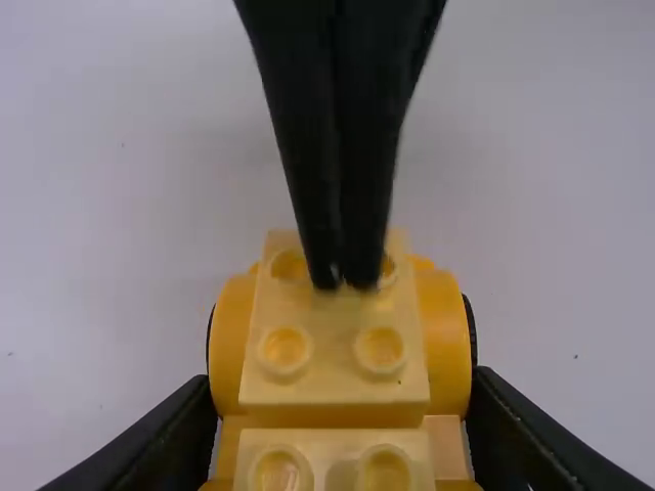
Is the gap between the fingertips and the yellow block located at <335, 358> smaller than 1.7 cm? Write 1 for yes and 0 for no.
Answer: 0
